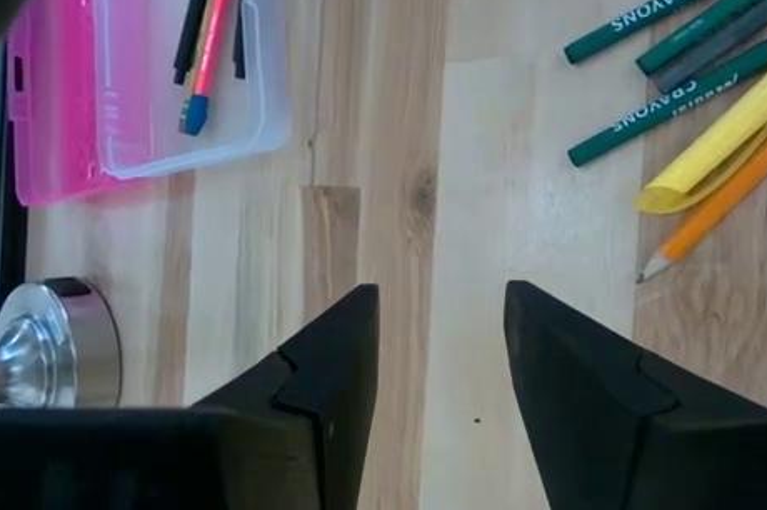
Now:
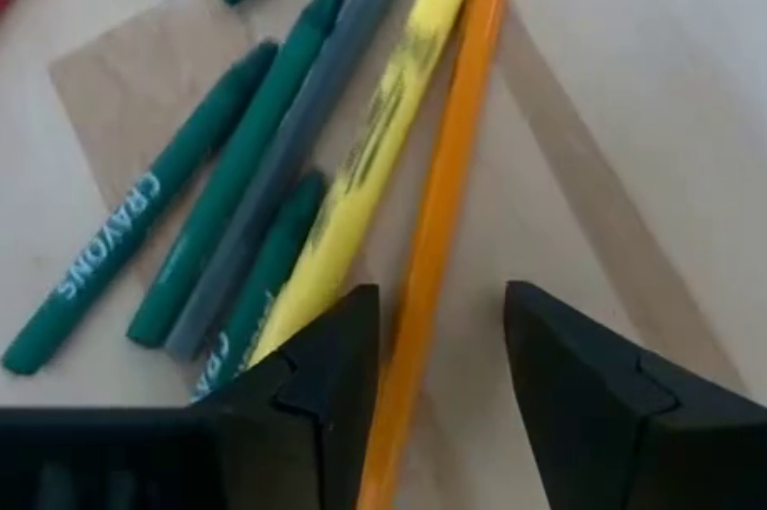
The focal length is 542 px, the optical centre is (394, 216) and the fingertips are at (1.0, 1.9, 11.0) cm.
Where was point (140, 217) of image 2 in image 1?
[678, 1]
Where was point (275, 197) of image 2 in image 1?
[765, 18]
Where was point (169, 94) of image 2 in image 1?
out of view
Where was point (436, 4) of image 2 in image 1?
out of view
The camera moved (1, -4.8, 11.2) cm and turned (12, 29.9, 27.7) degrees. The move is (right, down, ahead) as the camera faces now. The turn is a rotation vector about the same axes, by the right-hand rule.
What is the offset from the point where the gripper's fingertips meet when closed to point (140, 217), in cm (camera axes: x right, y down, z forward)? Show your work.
In image 1: (678, 1)
Lens distortion: small
Without the rotation = (678, 1) rotated by (-12, -29.9, -27.7) degrees = (288, 105)
Disparity in x = 288 - 140 = 148 px
Pixels from centre = 288 - 394 = -106 px
Depth = (focal length * move right - pixels from centre * move ahead) / disparity = (542 * 1 - (-106) * 11.2) / 148 = (542 - (-1187.2)) / 148 = 1729.2 / 148 = 11.7 cm
Right of the camera = (x - centre x) * depth / focal length = (140 - 394) * 11.7 / 542 = -5.5 cm
Down from the camera = (y - centre y) * depth / focal length = (217 - 216) * 11.7 / 542 = 0.0 cm
Offset = (right, down, depth) - fingertips = (-5.5, 0.0, 11.7) - (1.0, 1.9, 11.0) = (-6.5, -1.9, 0.7) cm
Would closing now pinch that exact spot? no
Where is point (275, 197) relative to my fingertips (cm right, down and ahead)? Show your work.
In image 1: (765, 18)
Lens distortion: too large to triangulate
Estimated depth ~ 11.4 cm
Right of the camera = (x - centre x) * depth / focal length = (275 - 394) * 11.4 / 542 = -2.5 cm
Down from the camera = (y - centre y) * depth / focal length = (197 - 216) * 11.4 / 542 = -0.4 cm
Offset = (right, down, depth) - fingertips = (-2.5, -0.4, 11.4) - (1.0, 1.9, 11.0) = (-3.5, -2.3, 0.4) cm
Would closing now pinch that exact spot? no
